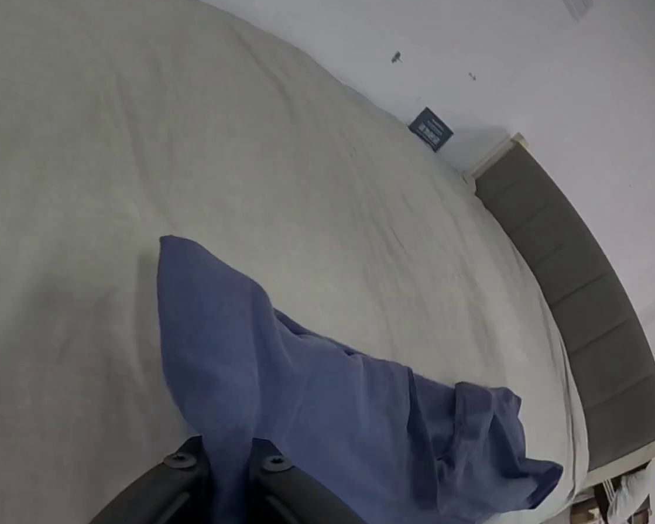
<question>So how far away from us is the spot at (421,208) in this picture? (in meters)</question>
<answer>0.573</answer>
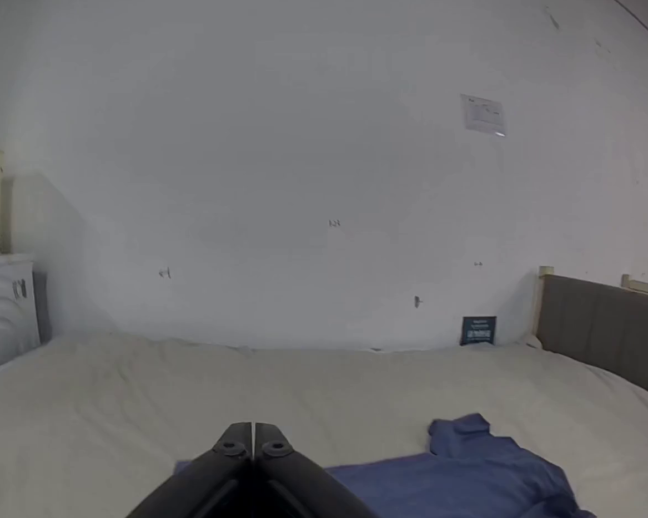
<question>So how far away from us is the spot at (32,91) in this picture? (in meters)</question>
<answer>0.966</answer>
